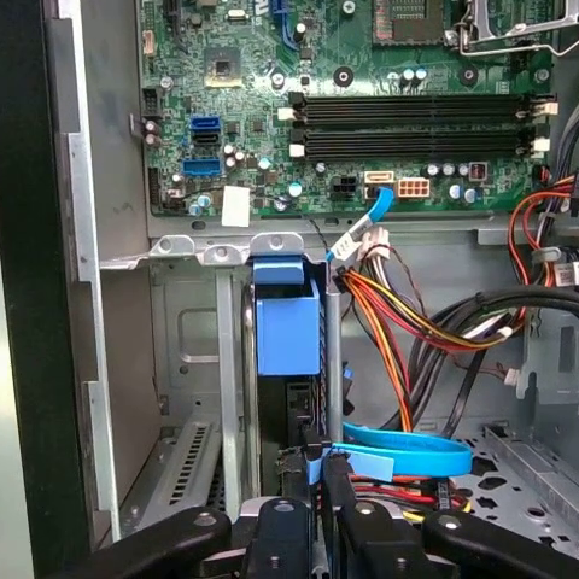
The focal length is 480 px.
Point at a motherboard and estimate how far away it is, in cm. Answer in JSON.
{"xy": [297, 105], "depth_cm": 28.0}
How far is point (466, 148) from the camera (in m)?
0.289
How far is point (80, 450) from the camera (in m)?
0.152
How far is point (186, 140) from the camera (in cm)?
29.3
